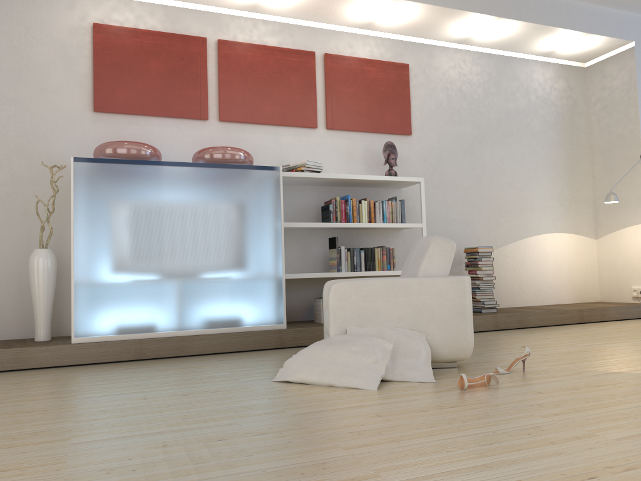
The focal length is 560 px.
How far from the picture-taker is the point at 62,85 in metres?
4.82

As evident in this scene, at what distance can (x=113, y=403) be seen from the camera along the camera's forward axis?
2799mm

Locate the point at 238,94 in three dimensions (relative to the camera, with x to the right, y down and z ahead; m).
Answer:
(-0.79, -1.41, 5.37)

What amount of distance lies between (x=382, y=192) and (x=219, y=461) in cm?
437

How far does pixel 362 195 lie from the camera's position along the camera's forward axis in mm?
5847

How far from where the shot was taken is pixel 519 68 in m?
6.77

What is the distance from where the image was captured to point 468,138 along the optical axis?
252 inches

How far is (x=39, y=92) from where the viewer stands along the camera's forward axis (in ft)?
15.6

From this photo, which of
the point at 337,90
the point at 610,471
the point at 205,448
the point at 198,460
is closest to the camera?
the point at 610,471

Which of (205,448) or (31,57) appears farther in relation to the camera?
(31,57)

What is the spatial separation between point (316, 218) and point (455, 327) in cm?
250

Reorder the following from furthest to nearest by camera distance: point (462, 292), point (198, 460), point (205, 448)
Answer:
point (462, 292), point (205, 448), point (198, 460)

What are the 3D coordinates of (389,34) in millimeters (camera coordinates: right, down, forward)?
(754, -2268, 6104)

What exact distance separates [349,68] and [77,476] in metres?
4.94

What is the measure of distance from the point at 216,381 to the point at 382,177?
2835 millimetres

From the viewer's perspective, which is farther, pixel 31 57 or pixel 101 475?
pixel 31 57

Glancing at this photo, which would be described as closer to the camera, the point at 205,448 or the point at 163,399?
the point at 205,448

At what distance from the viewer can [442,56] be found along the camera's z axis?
6.35 meters

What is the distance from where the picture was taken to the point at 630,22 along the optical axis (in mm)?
6532

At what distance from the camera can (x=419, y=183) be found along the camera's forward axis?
6.12 metres

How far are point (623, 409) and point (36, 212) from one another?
4.19 meters

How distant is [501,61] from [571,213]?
6.81 feet

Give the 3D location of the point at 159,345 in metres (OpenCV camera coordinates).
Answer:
(-1.24, 0.81, 4.30)
